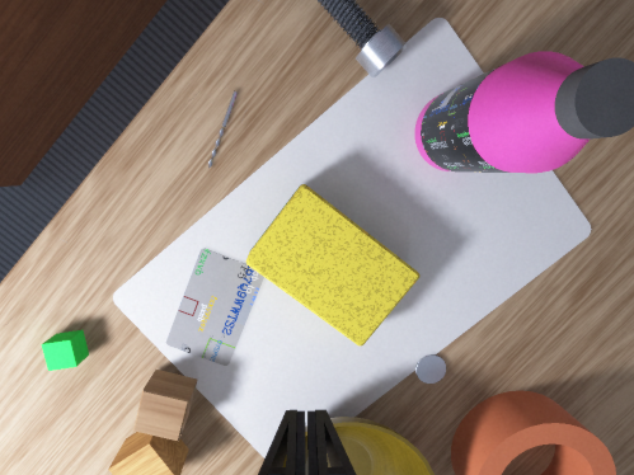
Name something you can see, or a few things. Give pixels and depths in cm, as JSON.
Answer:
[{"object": "coin", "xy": [431, 368], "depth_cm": 36.3}, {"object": "bolt", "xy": [343, 8], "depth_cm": 29.4}, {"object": "card", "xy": [215, 307], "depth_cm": 34.2}, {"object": "bottle", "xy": [530, 113], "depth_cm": 20.2}, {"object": "sponge", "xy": [332, 266], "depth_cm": 31.2}, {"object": "cube", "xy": [165, 405], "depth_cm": 31.5}]

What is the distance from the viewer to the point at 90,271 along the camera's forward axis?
1.085ft

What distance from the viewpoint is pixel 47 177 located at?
0.997 m

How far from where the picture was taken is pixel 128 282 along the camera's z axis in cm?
33.4

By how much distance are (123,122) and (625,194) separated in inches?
38.23

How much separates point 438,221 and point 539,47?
0.146m

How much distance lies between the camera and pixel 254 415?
360 millimetres

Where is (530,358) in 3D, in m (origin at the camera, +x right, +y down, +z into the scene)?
(0.179, 0.103, 0.372)

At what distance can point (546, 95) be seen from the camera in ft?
0.643

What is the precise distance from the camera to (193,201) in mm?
329

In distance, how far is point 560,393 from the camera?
38.0 centimetres

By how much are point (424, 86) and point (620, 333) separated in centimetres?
26.4

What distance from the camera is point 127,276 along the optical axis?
0.334 m

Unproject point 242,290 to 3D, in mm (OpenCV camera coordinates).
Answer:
(-60, 42, 341)

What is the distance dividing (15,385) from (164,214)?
0.189 m
